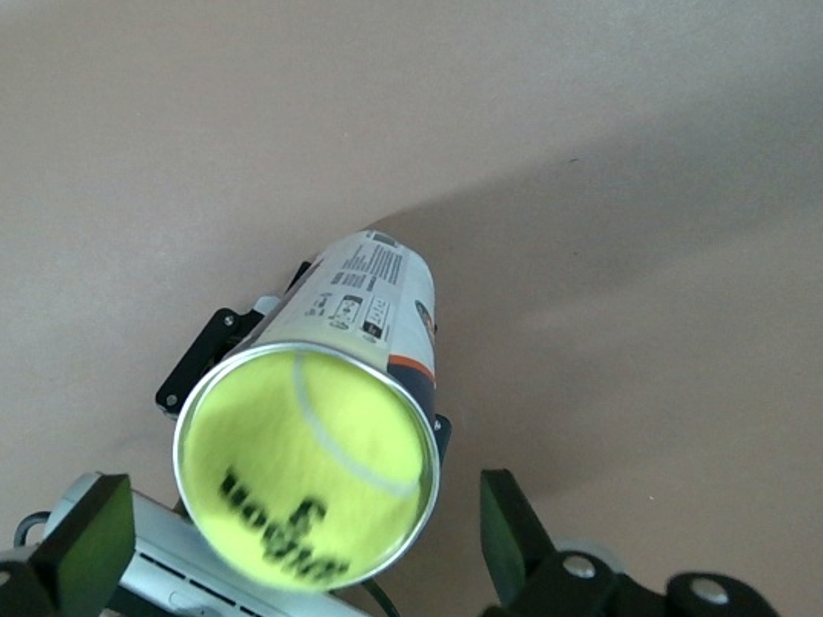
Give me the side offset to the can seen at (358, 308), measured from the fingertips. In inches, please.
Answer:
right: 0.6
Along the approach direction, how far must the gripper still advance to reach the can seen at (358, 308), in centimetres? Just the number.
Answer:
2.9
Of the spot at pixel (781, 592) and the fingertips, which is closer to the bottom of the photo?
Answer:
the spot at pixel (781, 592)
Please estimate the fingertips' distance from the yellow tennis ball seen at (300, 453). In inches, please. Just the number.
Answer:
0.6
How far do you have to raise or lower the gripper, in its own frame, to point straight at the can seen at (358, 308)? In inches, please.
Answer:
up: 1.7
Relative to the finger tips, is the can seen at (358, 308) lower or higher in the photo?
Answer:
higher
